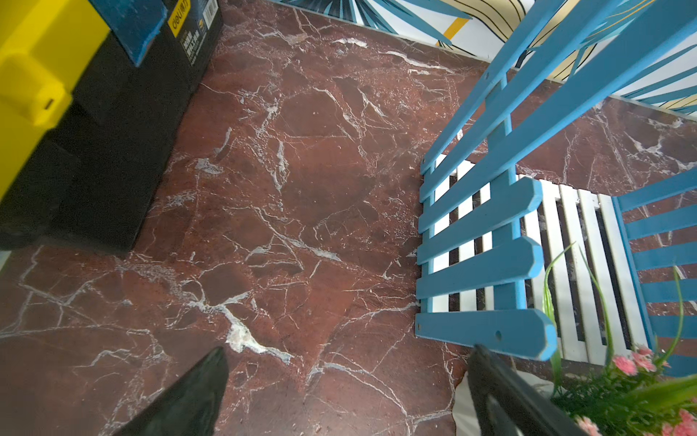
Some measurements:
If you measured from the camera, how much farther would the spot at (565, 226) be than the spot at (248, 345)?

approx. 8.9 centimeters

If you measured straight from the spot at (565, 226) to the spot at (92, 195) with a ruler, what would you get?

approx. 50.8 centimeters

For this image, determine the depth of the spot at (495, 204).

approx. 16.4 centimeters

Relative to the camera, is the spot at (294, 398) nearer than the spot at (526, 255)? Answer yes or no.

no

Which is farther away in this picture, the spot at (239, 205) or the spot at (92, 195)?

the spot at (239, 205)

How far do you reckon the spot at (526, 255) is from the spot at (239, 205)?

approx. 26.7 centimeters

